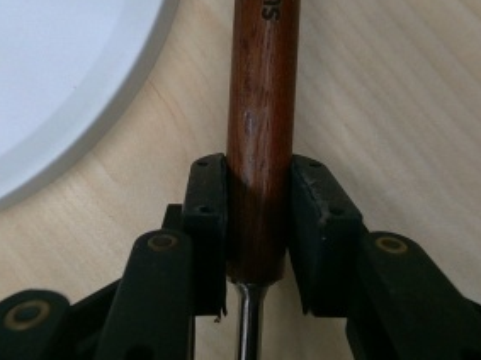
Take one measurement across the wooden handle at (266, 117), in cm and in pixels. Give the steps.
Physical size ≈ 1.5 cm
Opposite edges: (228, 115), (292, 119)
Size in the image = √((292 - 228)² + (119 - 115)²) = 64 px
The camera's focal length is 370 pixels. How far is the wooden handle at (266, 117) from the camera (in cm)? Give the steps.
Distance from the camera = focal length · physical size / size in the image = 370 · 1.5 / 64 = 8.7 cm
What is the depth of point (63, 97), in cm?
11.5
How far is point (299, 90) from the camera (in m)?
0.122
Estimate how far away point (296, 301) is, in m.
0.119
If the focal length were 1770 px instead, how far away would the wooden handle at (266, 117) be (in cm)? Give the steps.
Distance from the camera = focal length · physical size / size in the image = 1770 · 1.5 / 64 = 41.5 cm
